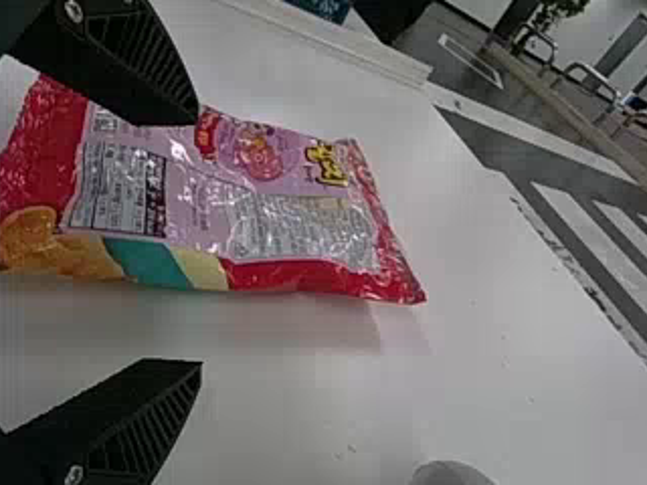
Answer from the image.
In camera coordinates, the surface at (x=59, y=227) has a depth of 20.2 cm.
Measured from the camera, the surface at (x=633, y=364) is 41.2 cm away.
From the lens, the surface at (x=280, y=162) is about 29.9 cm away.
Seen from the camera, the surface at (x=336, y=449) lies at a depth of 22.3 cm.
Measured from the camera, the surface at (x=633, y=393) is 37.9 cm away.
